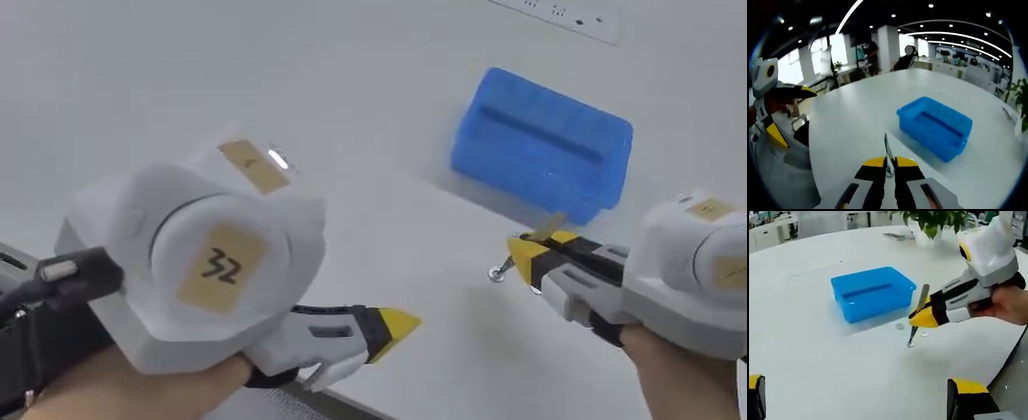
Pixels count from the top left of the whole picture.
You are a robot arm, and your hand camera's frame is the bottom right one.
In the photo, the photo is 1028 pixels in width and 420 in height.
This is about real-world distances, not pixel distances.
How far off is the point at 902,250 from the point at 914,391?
626 millimetres

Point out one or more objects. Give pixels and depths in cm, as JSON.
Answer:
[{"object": "container", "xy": [872, 293], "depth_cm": 41.9}, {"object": "small grey washer", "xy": [901, 326], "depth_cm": 34.2}]

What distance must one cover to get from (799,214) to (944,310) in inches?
64.81

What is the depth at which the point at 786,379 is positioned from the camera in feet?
0.72

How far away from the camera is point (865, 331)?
32.4cm

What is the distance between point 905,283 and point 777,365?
1.094 feet

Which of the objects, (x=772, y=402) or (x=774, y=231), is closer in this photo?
(x=772, y=402)

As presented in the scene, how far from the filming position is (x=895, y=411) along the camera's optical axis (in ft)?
0.68

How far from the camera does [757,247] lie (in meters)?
1.70

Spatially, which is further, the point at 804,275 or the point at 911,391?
the point at 804,275

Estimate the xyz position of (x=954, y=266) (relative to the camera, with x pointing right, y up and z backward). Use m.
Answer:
(0.272, 0.186, -0.604)

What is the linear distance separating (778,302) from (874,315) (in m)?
0.27

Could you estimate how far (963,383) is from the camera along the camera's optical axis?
9.4cm

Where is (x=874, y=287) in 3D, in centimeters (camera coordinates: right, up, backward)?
(-3.6, 7.5, -43.4)

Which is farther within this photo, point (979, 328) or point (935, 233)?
point (935, 233)

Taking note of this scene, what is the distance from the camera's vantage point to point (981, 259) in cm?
16.9

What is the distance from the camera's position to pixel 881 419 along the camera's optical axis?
0.20 m

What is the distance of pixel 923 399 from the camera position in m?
0.22
